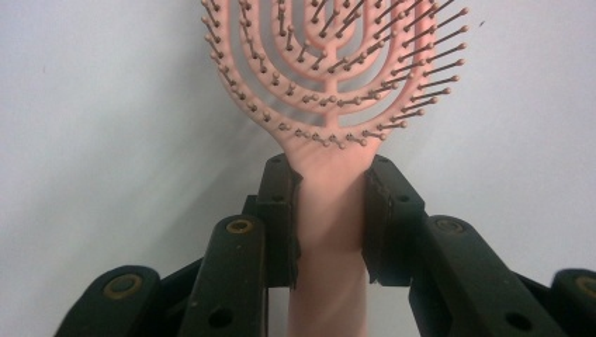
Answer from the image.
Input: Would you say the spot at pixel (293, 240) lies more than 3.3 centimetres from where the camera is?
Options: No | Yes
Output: Yes
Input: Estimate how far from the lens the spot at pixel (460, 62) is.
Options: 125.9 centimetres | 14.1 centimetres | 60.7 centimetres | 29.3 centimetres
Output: 14.1 centimetres
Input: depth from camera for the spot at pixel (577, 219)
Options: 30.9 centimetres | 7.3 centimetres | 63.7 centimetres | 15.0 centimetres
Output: 15.0 centimetres
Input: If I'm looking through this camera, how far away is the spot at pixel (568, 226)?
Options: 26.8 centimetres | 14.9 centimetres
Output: 14.9 centimetres
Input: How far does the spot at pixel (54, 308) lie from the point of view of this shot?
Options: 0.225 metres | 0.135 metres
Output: 0.135 metres
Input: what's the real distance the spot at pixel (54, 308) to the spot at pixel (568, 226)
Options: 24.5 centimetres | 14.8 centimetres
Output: 24.5 centimetres
